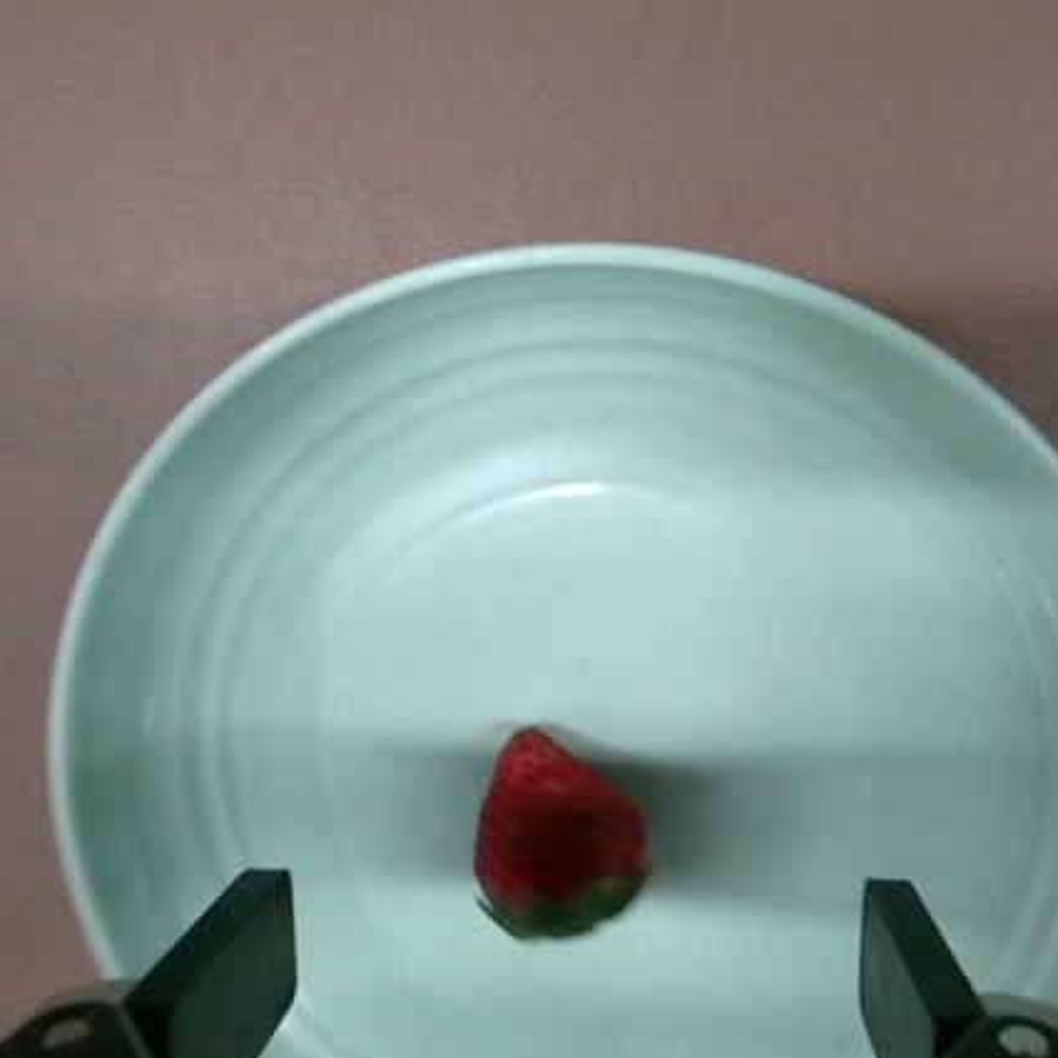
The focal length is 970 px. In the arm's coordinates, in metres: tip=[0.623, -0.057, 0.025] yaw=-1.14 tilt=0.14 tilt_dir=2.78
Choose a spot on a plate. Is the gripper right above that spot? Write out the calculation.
Plate: pixel (658, 506)
Where the gripper would land: (583, 920)
Offset right in the picture ≈ 0.013 m
Offset up in the picture ≈ 0.069 m
Picture right, in the arm's axes = (cos(yaw), sin(yaw)) = (cos(-1.14), sin(-1.14)) = (0.418, -0.909)
Picture up, in the arm's axes = (-sin(yaw), cos(yaw)) = (0.909, 0.418)
Move = offset right × picture right + offset up × picture up = 0.013 × (0.418, -0.909) + 0.069 × (0.909, 0.418) = (0.068, 0.017) m
Target = tip + move = (0.623, -0.057) + (0.068, 0.017) = (0.691, -0.040) m
Distance to move = √(0.068² + 0.017²) = 0.070 m
Lined up (within 0.02 m)? 0.070 ≥ 0.02, so no
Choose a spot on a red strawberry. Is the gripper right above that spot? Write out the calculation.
Red strawberry: pixel (558, 862)
Where the gripper would land: (583, 920)
Offset right in the picture ≈ -0.004 m
Offset up in the picture ≈ 0.010 m
Picture right, in the arm's axes = (cos(yaw), sin(yaw)) = (cos(-1.14), sin(-1.14)) = (0.418, -0.909)
Picture up, in the arm's axes = (-sin(yaw), cos(yaw)) = (0.909, 0.418)
Move = offset right × picture right + offset up × picture up = -0.004 × (0.418, -0.909) + 0.010 × (0.909, 0.418) = (0.007, 0.008) m
Target = tip + move = (0.623, -0.057) + (0.007, 0.008) = (0.630, -0.049) m
Distance to move = √(0.007² + 0.008²) = 0.011 m
Lined up (within 0.02 m)? 0.011 < 0.02, so yes
